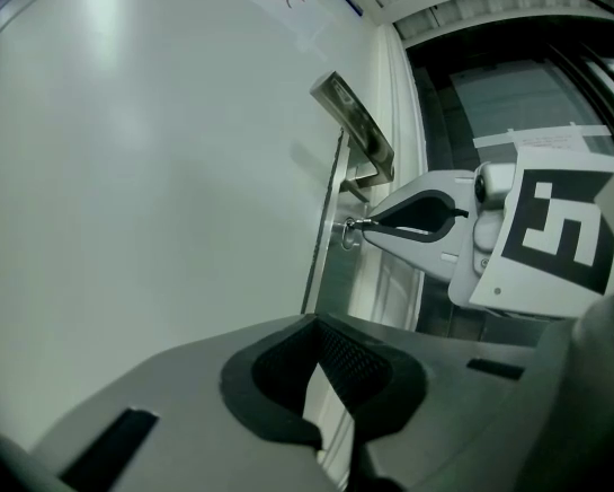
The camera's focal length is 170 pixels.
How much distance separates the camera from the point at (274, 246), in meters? 0.144 meters
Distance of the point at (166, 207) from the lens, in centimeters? 9.0 centimeters
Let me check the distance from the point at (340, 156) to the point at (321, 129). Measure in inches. 1.6 inches
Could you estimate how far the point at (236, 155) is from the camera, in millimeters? 116 millimeters
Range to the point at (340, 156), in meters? 0.191 meters
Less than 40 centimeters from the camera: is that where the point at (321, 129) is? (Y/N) Y
